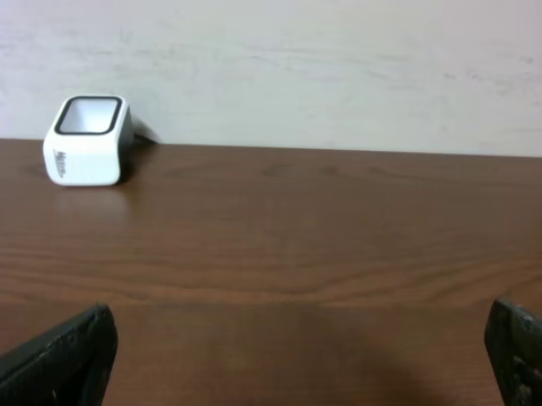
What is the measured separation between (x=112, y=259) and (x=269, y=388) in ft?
0.670

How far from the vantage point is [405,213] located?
1.465 feet

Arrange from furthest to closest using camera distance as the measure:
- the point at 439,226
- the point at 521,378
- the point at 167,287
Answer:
the point at 439,226, the point at 167,287, the point at 521,378

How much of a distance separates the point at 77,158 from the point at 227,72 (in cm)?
23.6

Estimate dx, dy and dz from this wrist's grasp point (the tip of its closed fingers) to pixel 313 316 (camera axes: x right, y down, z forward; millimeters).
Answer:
(30, 62, 215)

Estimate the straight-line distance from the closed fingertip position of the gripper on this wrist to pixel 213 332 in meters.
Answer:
0.217

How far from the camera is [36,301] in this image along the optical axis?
32.0 centimetres

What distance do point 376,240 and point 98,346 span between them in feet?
1.134

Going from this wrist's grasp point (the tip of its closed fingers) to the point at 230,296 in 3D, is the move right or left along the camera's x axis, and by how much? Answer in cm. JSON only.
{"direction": "left", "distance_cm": 4.1}

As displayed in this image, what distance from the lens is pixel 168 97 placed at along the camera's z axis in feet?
1.865

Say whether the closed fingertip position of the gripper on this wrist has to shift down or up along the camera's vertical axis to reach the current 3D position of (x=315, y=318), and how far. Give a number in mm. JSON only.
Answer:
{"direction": "down", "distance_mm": 63}

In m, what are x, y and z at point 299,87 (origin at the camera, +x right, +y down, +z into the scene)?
(0.045, -0.175, 0.552)

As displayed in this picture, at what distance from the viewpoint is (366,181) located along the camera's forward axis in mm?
518

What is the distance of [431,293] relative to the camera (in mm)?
332

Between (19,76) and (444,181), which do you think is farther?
(19,76)

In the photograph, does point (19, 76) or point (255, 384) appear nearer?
point (255, 384)

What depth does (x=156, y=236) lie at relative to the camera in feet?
1.315

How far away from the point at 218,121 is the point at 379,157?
0.873 ft

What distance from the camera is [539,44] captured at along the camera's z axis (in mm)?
507

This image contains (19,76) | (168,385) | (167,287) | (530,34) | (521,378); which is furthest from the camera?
(19,76)

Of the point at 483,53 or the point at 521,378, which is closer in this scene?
the point at 521,378

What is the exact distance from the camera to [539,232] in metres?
0.416

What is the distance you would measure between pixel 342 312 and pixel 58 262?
0.896ft

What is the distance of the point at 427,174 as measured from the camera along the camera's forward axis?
0.540 metres

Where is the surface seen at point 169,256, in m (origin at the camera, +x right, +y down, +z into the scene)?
(-0.100, 0.053, 0.372)

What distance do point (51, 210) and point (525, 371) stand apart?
47.9 cm

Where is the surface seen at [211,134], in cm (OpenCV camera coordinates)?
(-9.4, -11.0, 59.8)
